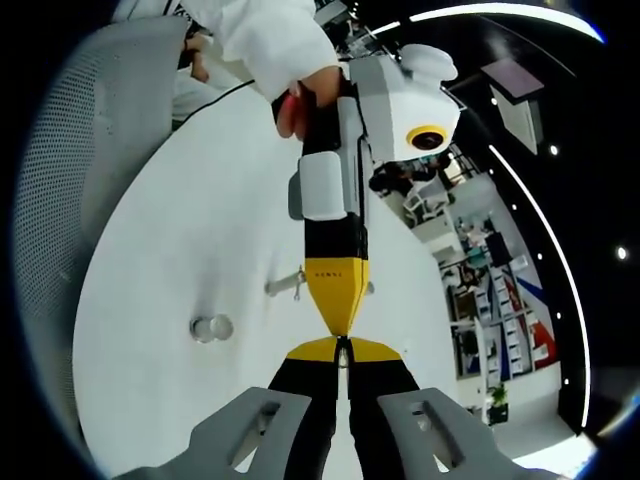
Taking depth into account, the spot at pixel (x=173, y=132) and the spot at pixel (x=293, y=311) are 12 in apart.
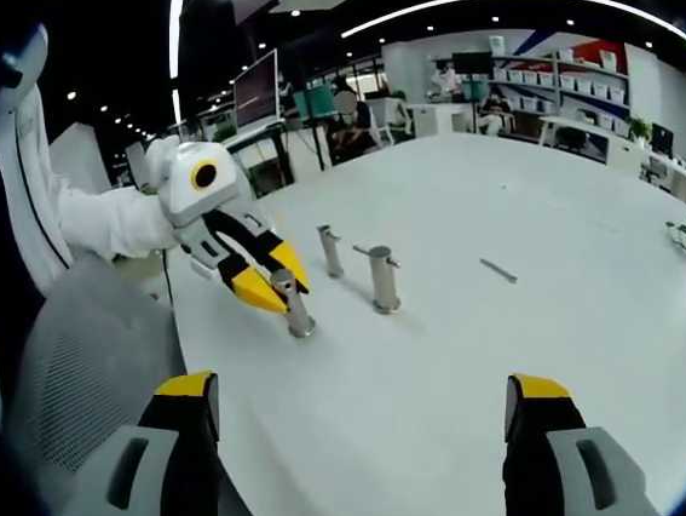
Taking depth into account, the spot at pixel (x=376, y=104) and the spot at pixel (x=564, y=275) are 117 in apart.
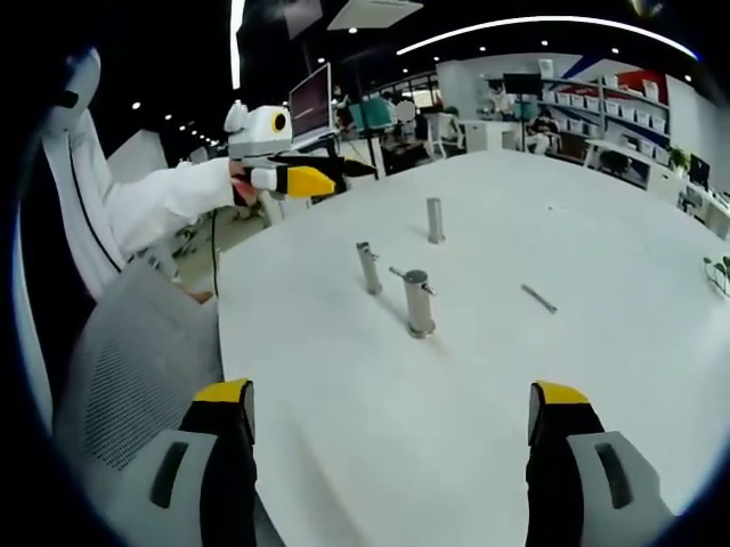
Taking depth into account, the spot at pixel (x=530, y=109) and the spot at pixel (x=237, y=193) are 171 in apart.
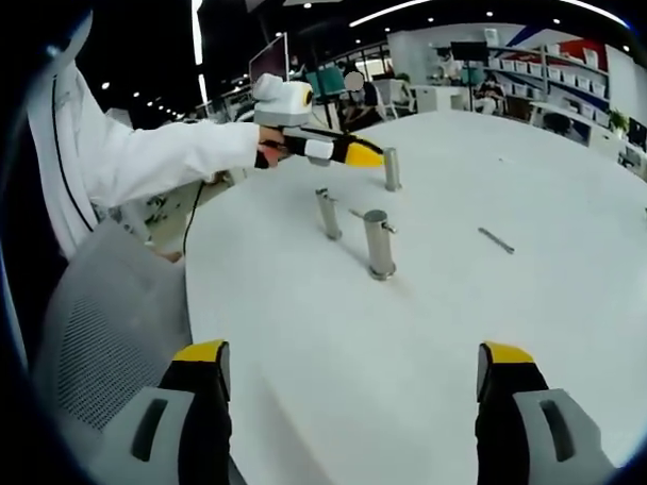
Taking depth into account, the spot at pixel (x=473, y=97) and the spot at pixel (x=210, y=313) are 166 in apart.
